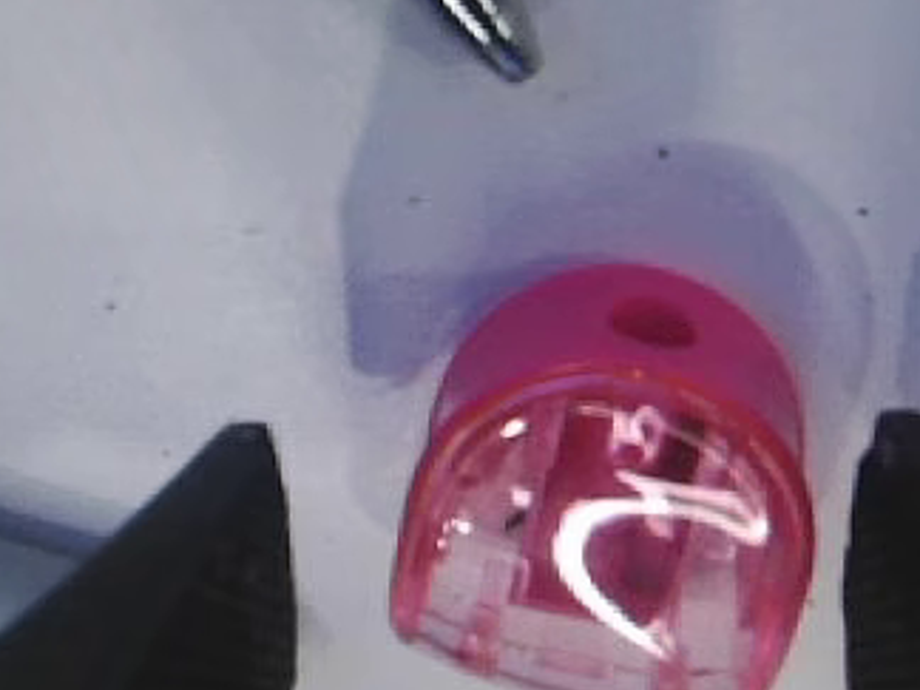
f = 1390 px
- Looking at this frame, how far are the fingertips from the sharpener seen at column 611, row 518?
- About 0.007m from the sharpener seen at column 611, row 518.
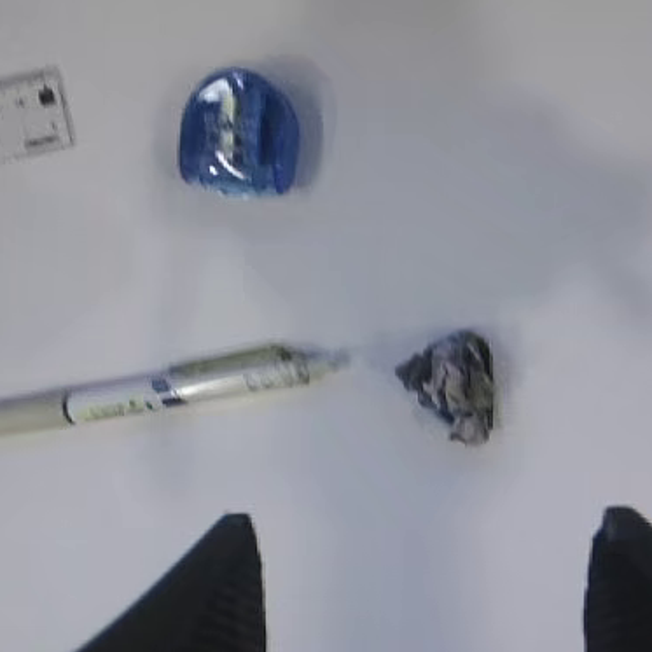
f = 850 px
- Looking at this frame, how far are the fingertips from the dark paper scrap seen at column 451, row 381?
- About 0.144m from the dark paper scrap seen at column 451, row 381.
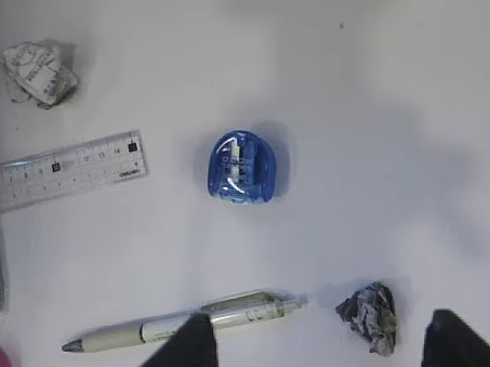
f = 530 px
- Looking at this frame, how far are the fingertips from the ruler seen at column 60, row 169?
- About 0.271m from the ruler seen at column 60, row 169.
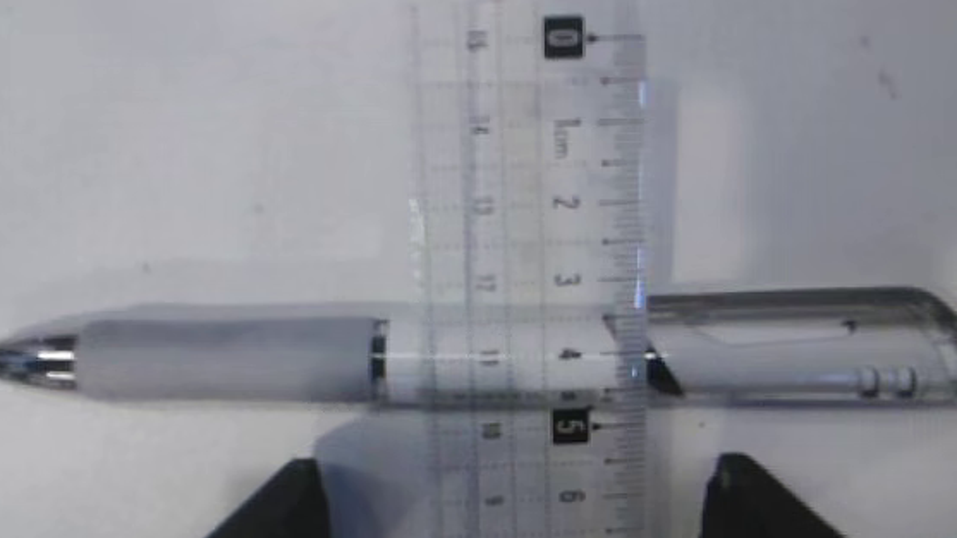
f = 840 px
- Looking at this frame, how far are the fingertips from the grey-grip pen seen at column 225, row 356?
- About 0.043m from the grey-grip pen seen at column 225, row 356.
